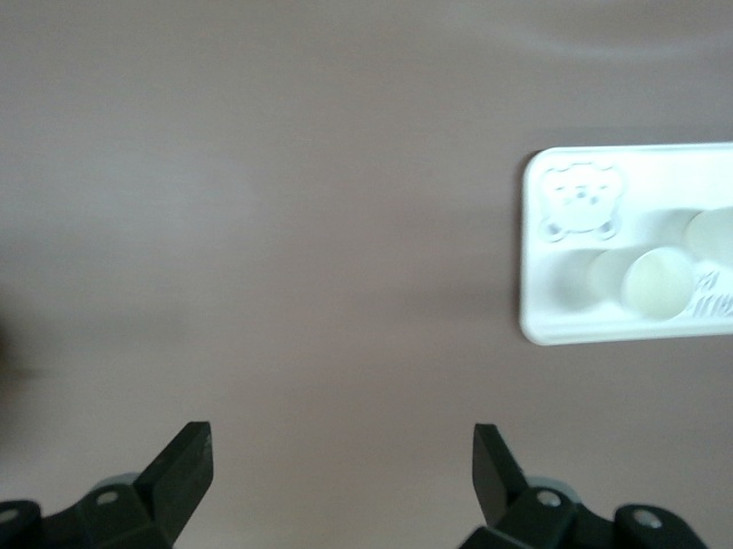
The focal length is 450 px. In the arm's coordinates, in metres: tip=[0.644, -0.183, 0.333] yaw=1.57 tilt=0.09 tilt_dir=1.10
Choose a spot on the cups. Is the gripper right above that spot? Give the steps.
Cups: at (659, 284)
Where the gripper would land: (338, 297)
Gap right in the image ≈ 0.321 m
Gap up in the image ≈ 0.017 m
Image right, in the arm's axes = (cos(yaw), sin(yaw)) = (cos(1.57), sin(1.57)) = (0.001, 1.000)
Image up, in the arm's axes = (-sin(yaw), cos(yaw)) = (-1.000, 0.001)
Move = gap right × image right + gap up × image up = 0.321 × (0.001, 1.000) + 0.017 × (-1.000, 0.001) = (-0.017, 0.321) m
Goal = tip + move = (0.644, -0.183) + (-0.017, 0.321) = (0.627, 0.138) m
Length of the move = √((-0.017)² + 0.321²) = 0.321 m
Lined up (within 0.02 m)? 0.321 ≥ 0.02, so no
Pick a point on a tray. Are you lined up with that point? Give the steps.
Tray: at (538, 324)
Where the gripper would land: (338, 297)
Gap right in the image ≈ 0.232 m
Gap up in the image ≈ -0.038 m
Image right, in the arm's axes = (cos(yaw), sin(yaw)) = (cos(1.57), sin(1.57)) = (0.001, 1.000)
Image up, in the arm's axes = (-sin(yaw), cos(yaw)) = (-1.000, 0.001)
Move = gap right × image right + gap up × image up = 0.232 × (0.001, 1.000) + (-0.038) × (-1.000, 0.001) = (0.038, 0.232) m
Goal = tip + move = (0.644, -0.183) + (0.038, 0.232) = (0.682, 0.049) m
Length of the move = √(0.038² + 0.232²) = 0.235 m
Lined up (within 0.02 m)? 0.235 ≥ 0.02, so no
